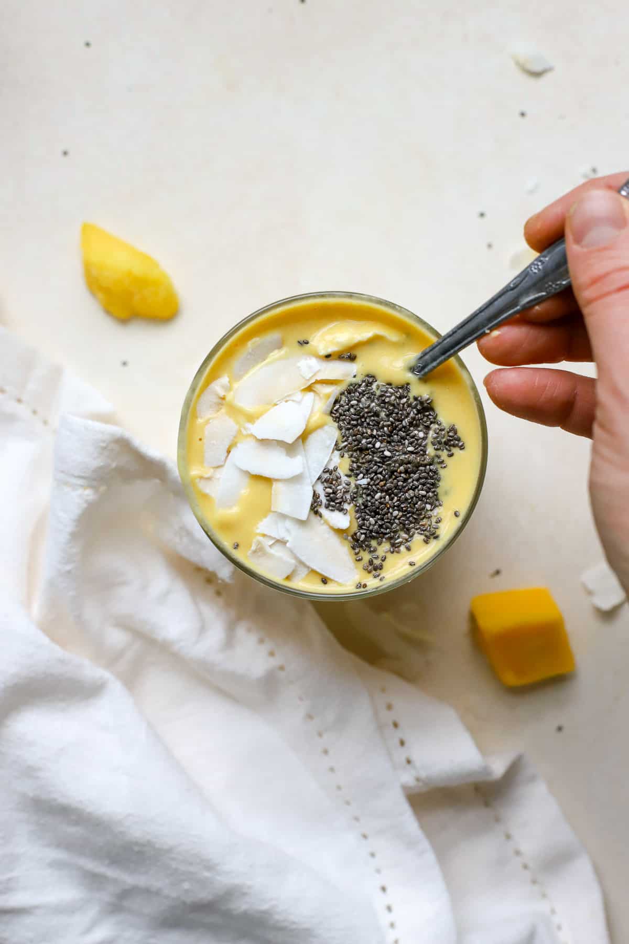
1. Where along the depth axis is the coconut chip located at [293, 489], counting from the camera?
31.7 cm
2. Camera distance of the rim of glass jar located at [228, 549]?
32.4 cm
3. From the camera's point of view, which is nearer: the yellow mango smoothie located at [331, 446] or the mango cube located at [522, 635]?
The yellow mango smoothie
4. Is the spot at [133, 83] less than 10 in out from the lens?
No
